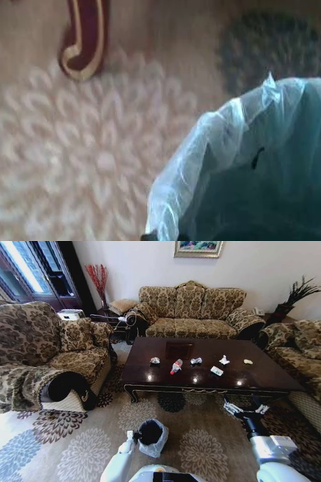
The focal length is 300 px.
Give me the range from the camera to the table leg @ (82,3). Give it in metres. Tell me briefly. The table leg @ (82,3) sits about 0.543 m away.
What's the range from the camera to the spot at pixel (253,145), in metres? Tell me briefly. Approximately 0.236 m.
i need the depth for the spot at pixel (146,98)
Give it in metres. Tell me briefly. About 0.648 m from the camera.
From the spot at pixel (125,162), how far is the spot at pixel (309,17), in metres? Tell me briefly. approx 0.656 m
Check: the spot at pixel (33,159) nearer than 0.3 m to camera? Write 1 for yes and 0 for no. 0
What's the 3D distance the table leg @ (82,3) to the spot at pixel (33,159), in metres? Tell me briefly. Somewhere around 0.231 m.
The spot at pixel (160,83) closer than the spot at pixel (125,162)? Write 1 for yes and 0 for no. 0
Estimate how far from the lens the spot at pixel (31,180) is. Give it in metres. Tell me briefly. The camera is 0.517 m from the spot at pixel (31,180).
